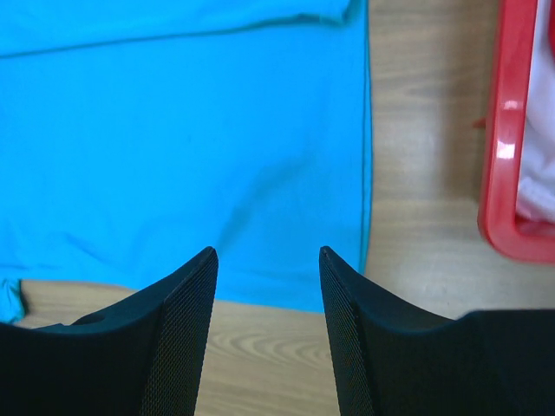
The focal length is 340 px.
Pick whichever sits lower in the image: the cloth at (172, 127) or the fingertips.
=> The fingertips.
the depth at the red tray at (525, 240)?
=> 163 millimetres.
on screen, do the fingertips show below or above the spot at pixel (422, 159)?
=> Below.
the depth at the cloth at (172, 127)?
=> 293 millimetres.
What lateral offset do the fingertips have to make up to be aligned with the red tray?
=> Right: 125 millimetres.
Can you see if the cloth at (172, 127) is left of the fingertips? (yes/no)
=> Yes.
